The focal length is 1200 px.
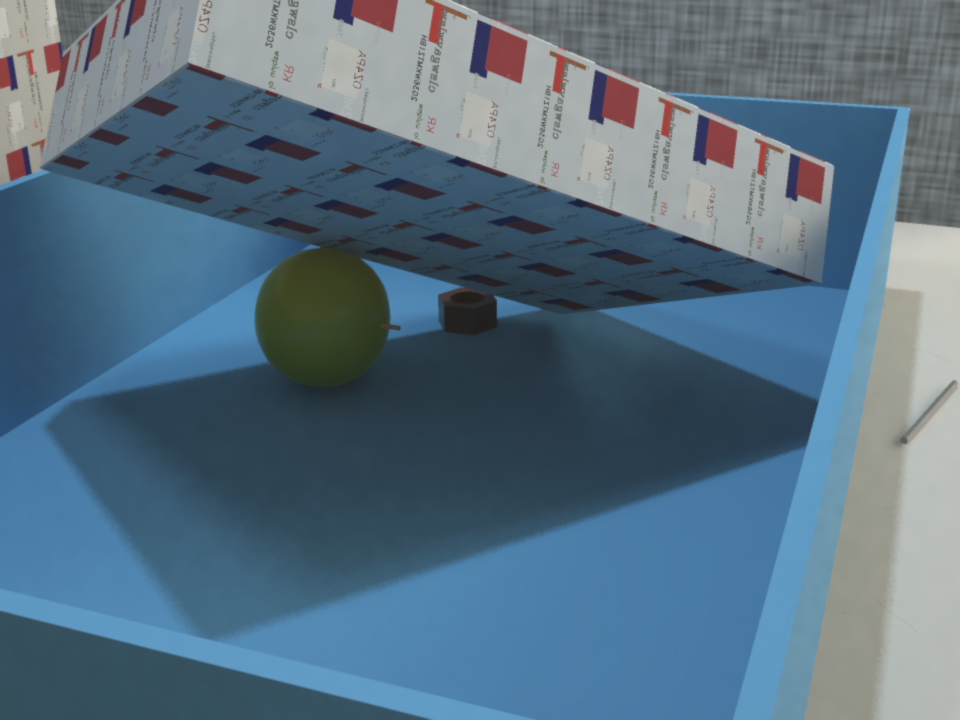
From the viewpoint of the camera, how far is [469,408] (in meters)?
0.61

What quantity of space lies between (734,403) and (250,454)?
0.24 meters

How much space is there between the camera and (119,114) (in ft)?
1.49

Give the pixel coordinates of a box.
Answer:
(435, 150)

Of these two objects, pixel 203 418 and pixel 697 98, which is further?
pixel 697 98

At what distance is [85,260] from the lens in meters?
0.63

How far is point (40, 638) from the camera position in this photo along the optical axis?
0.835 ft

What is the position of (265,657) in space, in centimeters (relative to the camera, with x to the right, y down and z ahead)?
(-4.3, 6.0, 24.0)

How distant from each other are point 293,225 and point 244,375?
103mm

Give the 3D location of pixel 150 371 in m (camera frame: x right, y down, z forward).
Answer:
(-0.181, 0.006, 0.657)

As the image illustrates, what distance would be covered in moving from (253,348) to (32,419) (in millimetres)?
132

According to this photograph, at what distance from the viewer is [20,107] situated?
705mm

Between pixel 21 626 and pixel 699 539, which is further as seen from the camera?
pixel 699 539

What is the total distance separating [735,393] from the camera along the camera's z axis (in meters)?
0.62

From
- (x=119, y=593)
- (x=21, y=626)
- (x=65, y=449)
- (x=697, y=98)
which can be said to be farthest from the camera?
(x=697, y=98)

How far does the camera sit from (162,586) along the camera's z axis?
1.535 ft

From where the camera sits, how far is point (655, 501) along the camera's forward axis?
525mm

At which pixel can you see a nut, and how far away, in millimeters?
(467,311), 696 millimeters

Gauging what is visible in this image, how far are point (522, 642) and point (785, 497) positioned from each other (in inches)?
6.19
